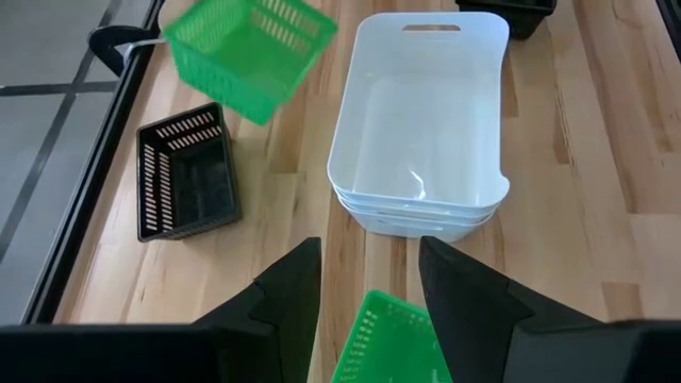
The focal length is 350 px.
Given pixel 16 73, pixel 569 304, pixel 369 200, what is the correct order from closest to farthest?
pixel 369 200, pixel 569 304, pixel 16 73

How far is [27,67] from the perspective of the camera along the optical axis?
1989 millimetres

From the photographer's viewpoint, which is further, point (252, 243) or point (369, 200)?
point (252, 243)

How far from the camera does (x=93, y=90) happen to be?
1835 millimetres

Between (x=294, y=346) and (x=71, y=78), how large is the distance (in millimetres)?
2462

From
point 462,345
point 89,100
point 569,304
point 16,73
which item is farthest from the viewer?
point 16,73

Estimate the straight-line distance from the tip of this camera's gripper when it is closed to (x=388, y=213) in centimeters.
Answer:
18.4

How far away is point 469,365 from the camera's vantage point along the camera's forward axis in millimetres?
74

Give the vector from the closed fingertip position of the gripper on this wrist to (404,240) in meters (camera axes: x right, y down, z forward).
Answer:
(0.055, 0.030, 0.257)

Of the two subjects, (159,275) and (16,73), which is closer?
(159,275)

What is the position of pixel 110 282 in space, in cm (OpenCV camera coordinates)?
(-27.6, 10.4, 40.4)

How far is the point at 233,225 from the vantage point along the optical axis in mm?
407

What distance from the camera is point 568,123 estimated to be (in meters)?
0.388

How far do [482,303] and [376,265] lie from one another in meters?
0.299

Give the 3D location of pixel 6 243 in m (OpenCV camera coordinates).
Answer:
(-1.531, 0.221, 1.555)

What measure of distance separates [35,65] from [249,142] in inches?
93.33

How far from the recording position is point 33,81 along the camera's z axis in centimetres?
193.6

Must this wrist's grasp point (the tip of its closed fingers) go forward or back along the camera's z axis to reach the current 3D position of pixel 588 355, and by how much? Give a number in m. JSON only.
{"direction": "back", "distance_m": 0.066}

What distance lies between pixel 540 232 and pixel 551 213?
0.025 metres

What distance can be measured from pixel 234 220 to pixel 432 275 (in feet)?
1.114

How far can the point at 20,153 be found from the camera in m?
1.743

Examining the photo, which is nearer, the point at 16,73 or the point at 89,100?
the point at 89,100

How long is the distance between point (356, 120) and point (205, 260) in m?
0.233

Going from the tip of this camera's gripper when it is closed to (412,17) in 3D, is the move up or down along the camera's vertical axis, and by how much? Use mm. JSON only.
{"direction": "up", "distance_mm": 190}

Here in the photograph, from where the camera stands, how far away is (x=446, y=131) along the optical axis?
0.397m

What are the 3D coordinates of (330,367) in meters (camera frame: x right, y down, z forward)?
(-0.012, 0.167, 0.332)

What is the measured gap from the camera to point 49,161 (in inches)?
66.87
